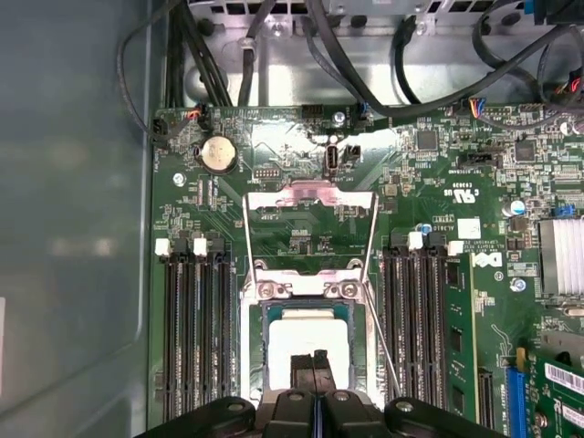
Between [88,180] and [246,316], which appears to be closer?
[88,180]

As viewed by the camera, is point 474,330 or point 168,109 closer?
point 474,330

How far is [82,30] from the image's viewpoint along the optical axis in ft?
0.49

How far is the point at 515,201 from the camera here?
20.2 cm

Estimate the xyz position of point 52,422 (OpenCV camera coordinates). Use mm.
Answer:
(-84, 71, 127)

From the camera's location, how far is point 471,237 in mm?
208

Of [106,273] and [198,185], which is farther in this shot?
[198,185]

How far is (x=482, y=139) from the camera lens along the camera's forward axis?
0.21 metres

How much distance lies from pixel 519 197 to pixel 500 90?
71mm

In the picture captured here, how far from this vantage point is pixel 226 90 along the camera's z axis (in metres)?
0.23

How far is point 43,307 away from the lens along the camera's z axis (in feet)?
0.40

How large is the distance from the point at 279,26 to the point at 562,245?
0.698ft

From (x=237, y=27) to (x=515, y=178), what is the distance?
198mm

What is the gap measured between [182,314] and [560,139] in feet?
0.80

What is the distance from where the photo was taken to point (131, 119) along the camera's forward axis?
19.4cm

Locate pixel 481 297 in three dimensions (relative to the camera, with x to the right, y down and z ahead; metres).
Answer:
(0.109, 0.043, 0.206)

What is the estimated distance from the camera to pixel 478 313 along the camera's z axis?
0.20m
